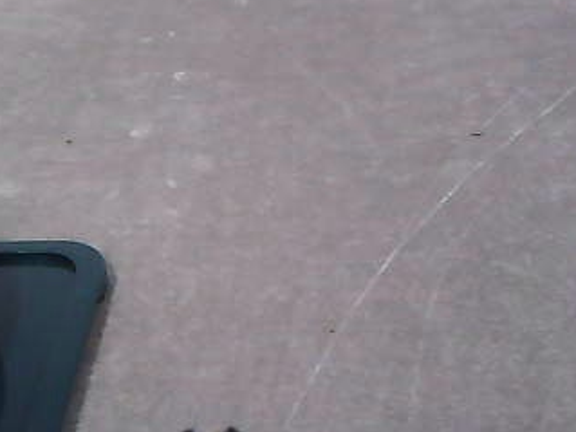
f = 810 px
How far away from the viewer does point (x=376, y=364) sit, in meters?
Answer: 0.301 metres from the camera.
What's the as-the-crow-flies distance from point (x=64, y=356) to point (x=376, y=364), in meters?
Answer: Just about 0.114 metres.
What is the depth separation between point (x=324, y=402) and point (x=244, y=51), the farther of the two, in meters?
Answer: Point (x=244, y=51) is farther by 0.278 metres.
